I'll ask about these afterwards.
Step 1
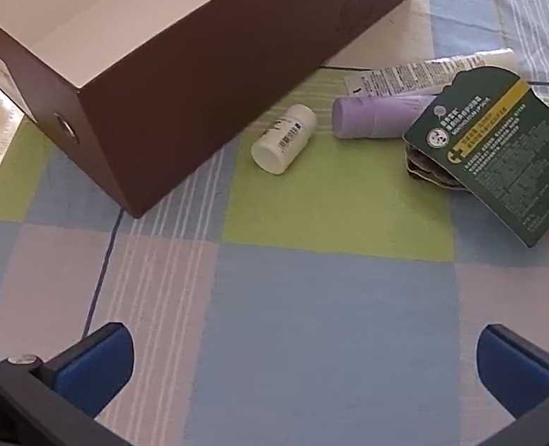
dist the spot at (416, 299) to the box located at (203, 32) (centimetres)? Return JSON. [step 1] {"estimate_cm": 20.1}
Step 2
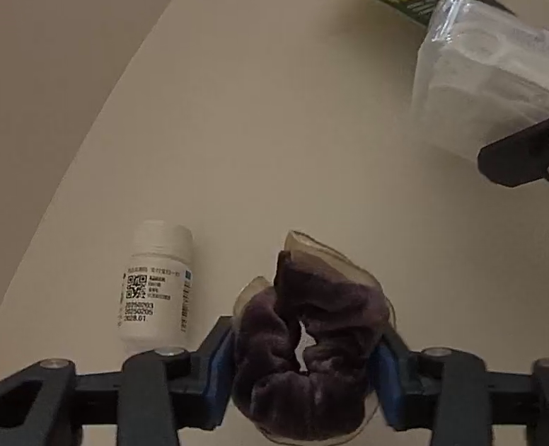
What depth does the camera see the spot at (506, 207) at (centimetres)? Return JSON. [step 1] {"estimate_cm": 29.7}
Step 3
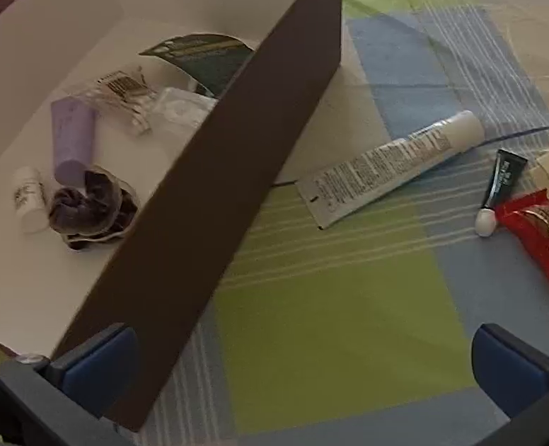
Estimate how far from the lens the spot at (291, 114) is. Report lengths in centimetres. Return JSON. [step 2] {"estimate_cm": 24.1}
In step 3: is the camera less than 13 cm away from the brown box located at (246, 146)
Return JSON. {"estimate": false}
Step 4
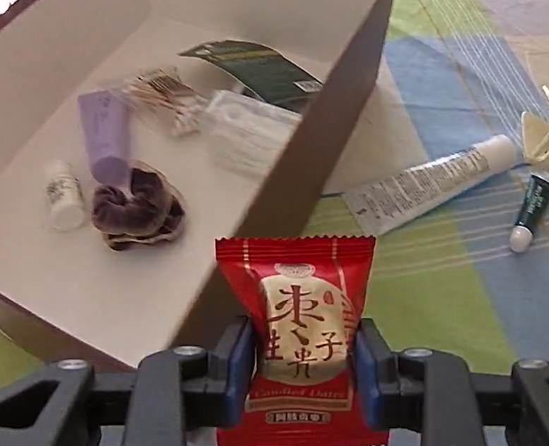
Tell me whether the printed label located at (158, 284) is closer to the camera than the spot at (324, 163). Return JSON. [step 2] {"estimate": true}
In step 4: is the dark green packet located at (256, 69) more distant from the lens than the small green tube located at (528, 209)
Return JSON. {"estimate": true}
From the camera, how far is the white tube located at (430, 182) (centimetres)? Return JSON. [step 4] {"estimate_cm": 37.4}
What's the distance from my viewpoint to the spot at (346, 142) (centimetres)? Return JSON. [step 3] {"estimate_cm": 39.7}
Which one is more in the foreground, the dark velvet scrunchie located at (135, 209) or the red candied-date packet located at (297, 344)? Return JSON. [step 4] {"estimate": "red candied-date packet"}
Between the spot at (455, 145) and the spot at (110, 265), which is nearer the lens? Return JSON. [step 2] {"estimate": "spot at (455, 145)"}
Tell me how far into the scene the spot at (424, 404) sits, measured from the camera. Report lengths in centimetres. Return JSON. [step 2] {"estimate_cm": 9.6}
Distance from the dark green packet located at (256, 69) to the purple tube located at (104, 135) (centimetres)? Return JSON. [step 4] {"estimate_cm": 13.5}
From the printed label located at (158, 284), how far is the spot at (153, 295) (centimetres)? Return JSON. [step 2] {"estimate_cm": 0.4}
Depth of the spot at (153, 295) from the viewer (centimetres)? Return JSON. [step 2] {"estimate_cm": 19.3}
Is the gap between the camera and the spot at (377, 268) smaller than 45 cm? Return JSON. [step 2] {"estimate": true}
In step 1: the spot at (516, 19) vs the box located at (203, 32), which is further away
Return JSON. {"estimate": "spot at (516, 19)"}
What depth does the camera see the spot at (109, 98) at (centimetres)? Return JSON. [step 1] {"estimate_cm": 26.5}
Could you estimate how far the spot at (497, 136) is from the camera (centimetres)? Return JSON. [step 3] {"estimate_cm": 38.4}
